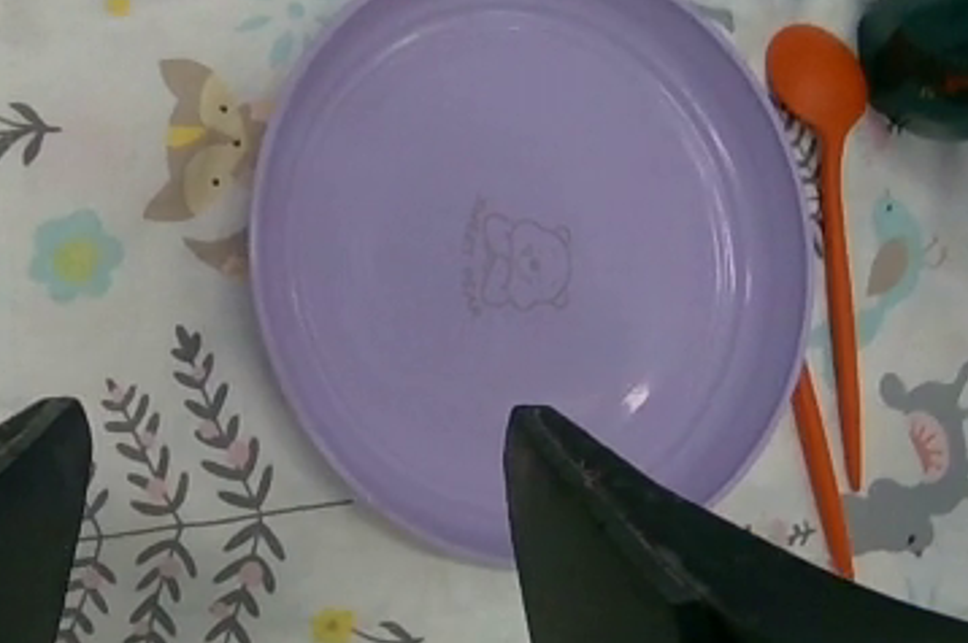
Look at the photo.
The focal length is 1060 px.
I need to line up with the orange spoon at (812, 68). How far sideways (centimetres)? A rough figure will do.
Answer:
Around 18 centimeters right.
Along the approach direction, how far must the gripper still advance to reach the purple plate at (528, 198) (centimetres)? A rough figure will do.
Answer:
That'd be 17 centimeters.
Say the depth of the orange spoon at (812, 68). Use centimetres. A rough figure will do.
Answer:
The camera is 39 centimeters from the orange spoon at (812, 68).
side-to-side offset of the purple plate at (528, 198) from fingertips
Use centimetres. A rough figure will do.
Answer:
It's 7 centimeters right.
